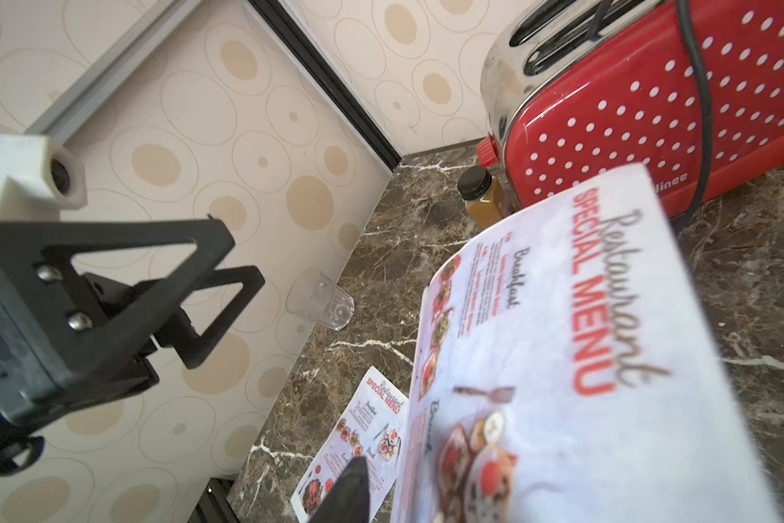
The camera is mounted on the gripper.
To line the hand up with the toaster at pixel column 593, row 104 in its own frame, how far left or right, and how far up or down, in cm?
Right by 12.3 cm; up by 9.4 cm
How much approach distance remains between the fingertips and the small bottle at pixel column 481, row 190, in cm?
34.1 cm
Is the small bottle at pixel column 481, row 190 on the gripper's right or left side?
Right
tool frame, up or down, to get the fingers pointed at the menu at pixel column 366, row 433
Down
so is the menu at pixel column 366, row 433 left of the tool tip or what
Yes
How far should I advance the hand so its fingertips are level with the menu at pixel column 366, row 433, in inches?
9.8 in
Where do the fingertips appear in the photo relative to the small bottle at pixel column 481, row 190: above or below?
Below
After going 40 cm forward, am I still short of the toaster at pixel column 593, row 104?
No
